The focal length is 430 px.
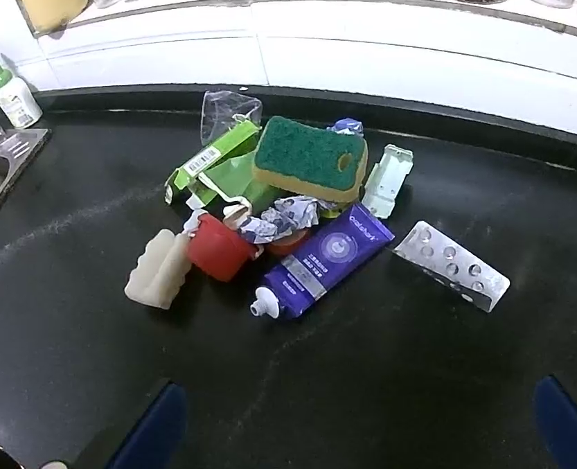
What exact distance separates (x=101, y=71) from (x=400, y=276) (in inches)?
22.41

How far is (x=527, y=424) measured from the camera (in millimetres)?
276

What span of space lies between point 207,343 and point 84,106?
537 millimetres

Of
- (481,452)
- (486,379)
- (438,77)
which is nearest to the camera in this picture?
(481,452)

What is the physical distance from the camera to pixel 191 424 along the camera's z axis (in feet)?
1.106

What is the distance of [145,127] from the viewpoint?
0.607 meters

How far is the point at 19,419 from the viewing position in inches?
14.51

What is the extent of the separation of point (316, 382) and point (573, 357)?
22.6 cm

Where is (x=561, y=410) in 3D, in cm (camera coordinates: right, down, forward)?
(6.9, 4.5, 8.6)

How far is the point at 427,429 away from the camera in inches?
11.63

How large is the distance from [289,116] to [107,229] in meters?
0.269

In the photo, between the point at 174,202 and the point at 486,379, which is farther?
the point at 174,202

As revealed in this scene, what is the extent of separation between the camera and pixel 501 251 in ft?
1.220

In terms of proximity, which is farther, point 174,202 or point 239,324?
point 174,202

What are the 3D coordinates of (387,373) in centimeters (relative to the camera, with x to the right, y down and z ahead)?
(8.0, 11.4, 33.0)

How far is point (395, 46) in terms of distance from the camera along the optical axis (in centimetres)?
41.4

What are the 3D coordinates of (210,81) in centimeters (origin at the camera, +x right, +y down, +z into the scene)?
(-11.3, -21.2, 56.2)

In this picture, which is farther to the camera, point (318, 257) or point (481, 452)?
point (318, 257)

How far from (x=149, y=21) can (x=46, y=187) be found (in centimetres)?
28.8

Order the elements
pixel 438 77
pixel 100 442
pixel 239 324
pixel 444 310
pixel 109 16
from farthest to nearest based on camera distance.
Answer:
1. pixel 109 16
2. pixel 438 77
3. pixel 239 324
4. pixel 444 310
5. pixel 100 442

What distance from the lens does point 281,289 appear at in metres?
0.382

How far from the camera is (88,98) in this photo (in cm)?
66.5

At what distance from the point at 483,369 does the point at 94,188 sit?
524 mm
